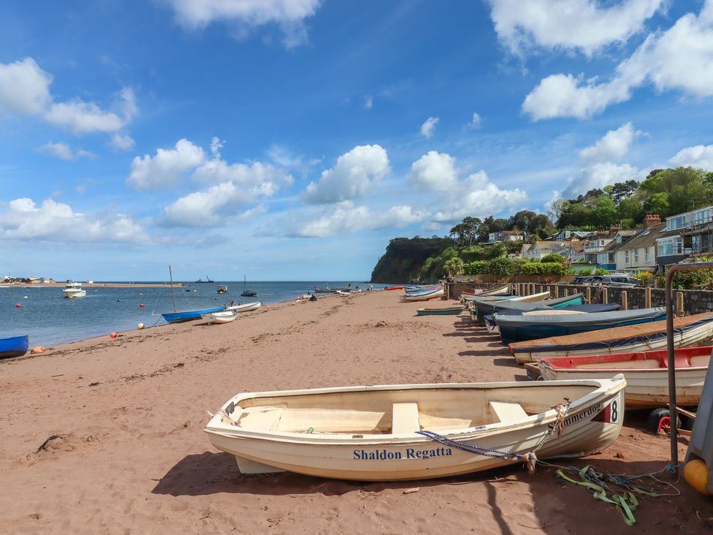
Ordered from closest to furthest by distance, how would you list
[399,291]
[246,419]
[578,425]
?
[578,425] → [246,419] → [399,291]

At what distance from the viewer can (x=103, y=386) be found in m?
11.4

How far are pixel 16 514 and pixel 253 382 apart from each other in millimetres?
5780

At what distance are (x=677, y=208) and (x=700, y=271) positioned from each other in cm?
6129

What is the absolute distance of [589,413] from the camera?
15.8 feet

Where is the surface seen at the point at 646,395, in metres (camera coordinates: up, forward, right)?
(-1.81, 6.06, 4.10)

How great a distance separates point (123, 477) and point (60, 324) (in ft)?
119

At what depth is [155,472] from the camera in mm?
5926

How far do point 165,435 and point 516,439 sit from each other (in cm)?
565

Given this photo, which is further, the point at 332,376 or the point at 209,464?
the point at 332,376

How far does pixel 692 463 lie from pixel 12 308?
70.1 meters

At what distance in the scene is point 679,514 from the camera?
13.0ft

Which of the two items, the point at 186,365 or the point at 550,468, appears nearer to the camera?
the point at 550,468

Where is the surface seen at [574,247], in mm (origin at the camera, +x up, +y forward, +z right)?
(3106, 66250, 33717)

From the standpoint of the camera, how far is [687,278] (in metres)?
16.0

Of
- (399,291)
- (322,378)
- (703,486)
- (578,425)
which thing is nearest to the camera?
(703,486)

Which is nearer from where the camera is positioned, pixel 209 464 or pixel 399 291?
pixel 209 464

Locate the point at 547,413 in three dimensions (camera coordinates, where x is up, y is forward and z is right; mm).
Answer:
(-1622, 4770, 2127)

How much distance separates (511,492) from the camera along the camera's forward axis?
183 inches

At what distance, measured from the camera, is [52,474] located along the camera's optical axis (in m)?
6.07

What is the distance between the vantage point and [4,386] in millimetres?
12484

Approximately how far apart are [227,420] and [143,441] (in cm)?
269

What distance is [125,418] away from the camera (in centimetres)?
827
